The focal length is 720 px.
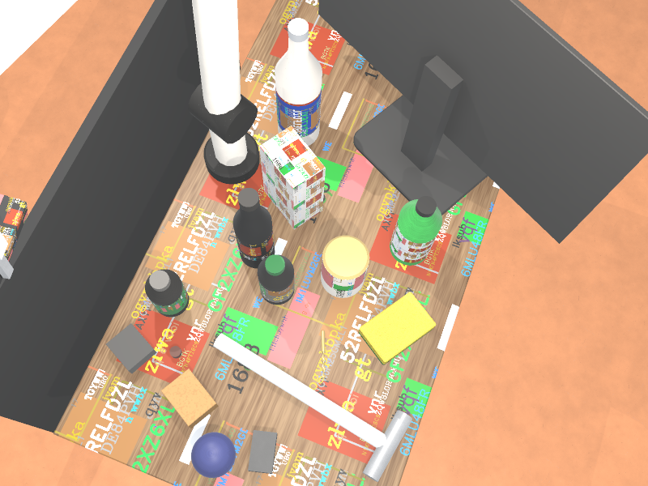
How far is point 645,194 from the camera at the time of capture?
198.6 centimetres

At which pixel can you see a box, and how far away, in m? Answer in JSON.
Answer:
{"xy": [189, 398], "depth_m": 1.118}

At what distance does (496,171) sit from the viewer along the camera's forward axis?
3.747 feet

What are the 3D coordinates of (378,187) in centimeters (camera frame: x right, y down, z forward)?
(9.8, -9.9, 129.1)

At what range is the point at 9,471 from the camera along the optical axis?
168.7 cm

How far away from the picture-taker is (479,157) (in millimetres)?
1156

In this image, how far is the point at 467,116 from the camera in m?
1.104

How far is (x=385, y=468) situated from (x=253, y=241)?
403 millimetres

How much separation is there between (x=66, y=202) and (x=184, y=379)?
1.145ft

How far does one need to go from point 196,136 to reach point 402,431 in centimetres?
88.4

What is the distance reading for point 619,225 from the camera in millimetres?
1952

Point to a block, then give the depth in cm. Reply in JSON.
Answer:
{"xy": [131, 348], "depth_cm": 115.1}

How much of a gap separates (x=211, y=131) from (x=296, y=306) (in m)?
0.320

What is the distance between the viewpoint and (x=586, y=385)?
5.901 ft

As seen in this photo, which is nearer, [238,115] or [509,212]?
[238,115]

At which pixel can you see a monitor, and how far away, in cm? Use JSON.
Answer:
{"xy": [491, 107], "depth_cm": 103.9}

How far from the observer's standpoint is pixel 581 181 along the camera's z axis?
983mm

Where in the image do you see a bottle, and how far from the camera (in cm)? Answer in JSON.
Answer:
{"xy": [276, 279], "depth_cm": 111.3}

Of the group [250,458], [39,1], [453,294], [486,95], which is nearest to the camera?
[39,1]

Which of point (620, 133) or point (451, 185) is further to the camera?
point (451, 185)

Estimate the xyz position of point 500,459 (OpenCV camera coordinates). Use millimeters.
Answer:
(424, 519, 1730)
